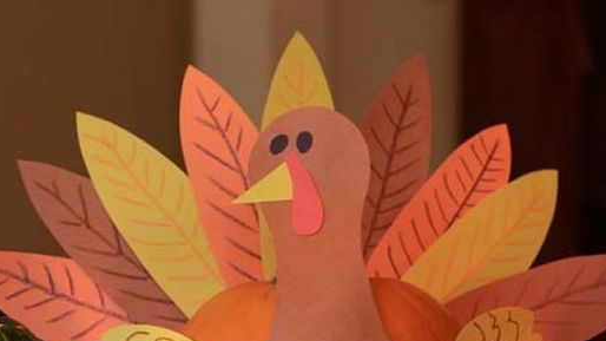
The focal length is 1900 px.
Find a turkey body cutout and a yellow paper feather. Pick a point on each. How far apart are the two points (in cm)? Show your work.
Turkey body cutout: pixel (317, 237), depth: about 110.8 cm
Yellow paper feather: pixel (152, 210), depth: about 117.7 cm
Difference in the image plane: about 10.3 cm
Depth difference = 117.7 - 110.8 = 6.9 cm
Total distance = sqrt(difference in the image plane^2 + depth difference^2) = sqrt(10.3^2 + 6.9^2) = 12.4 cm
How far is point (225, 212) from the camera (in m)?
1.197
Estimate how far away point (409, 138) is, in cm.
127.2
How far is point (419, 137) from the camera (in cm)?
127.3
